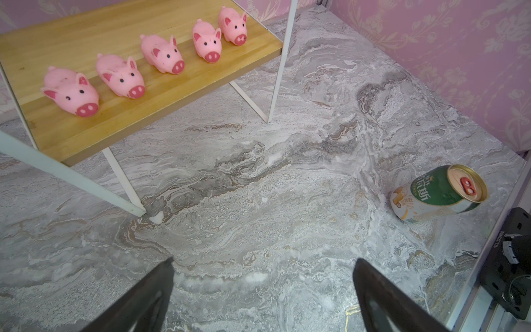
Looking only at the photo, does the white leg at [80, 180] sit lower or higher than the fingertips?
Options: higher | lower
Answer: higher
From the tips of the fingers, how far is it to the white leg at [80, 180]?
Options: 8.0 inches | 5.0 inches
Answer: 8.0 inches
